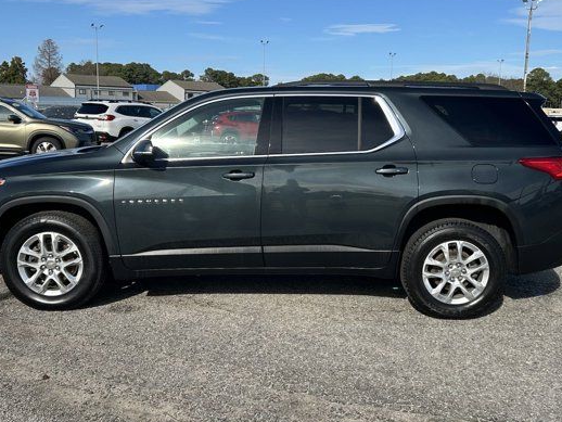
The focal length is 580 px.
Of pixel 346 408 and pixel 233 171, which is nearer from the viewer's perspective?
pixel 346 408

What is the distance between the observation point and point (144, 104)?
22795mm

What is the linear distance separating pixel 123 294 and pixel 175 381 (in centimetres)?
182

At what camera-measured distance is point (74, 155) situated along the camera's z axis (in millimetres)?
4748

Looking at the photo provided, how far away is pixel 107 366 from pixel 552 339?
10.2 ft

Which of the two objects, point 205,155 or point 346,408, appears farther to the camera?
point 205,155

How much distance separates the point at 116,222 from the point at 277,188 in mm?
1282

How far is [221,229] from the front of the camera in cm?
448

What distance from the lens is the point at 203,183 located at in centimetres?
447

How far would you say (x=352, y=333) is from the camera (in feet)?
13.9

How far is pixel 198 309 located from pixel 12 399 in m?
1.68

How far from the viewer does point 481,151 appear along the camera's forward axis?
14.7 ft

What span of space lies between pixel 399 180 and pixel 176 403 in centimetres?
231

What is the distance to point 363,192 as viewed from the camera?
4.41 meters

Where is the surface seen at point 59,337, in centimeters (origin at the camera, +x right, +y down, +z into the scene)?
(-160, 91, 418)

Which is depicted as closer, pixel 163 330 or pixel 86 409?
pixel 86 409

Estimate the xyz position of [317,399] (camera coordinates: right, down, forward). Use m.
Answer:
(0.21, 1.08, 3.30)

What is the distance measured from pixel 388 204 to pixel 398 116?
0.72 m

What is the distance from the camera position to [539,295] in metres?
5.13

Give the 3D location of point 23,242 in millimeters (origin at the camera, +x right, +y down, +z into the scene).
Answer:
(-2050, 250, 4630)

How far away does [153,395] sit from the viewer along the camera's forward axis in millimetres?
3345
